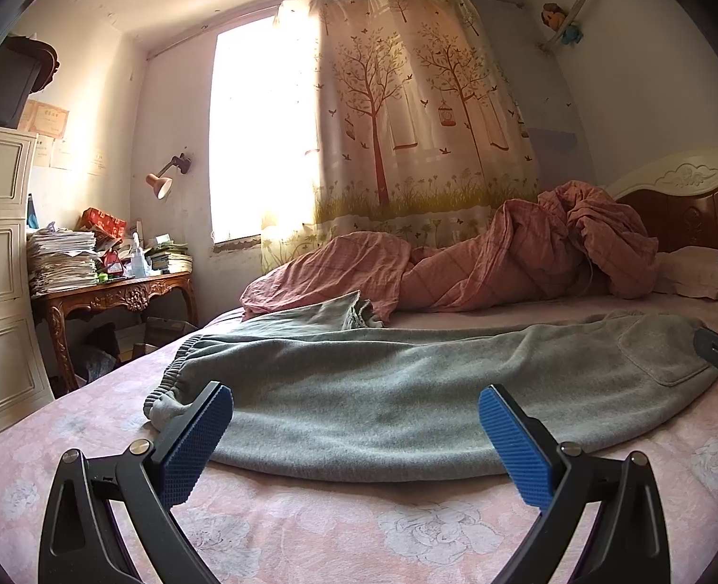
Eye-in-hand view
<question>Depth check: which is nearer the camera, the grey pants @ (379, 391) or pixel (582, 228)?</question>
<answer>The grey pants @ (379, 391).</answer>
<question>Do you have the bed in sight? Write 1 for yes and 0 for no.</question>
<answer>1</answer>
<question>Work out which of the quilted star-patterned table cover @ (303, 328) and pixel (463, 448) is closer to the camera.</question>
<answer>Not in this picture.</answer>
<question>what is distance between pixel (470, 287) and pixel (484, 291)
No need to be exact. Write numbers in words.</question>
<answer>Thirty-eight millimetres.</answer>
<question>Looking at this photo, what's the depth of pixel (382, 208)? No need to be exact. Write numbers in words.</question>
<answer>One thousand three hundred fifty-four millimetres.</answer>
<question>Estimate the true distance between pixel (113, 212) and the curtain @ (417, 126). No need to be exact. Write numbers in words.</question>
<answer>One thousand eight hundred eighteen millimetres.</answer>
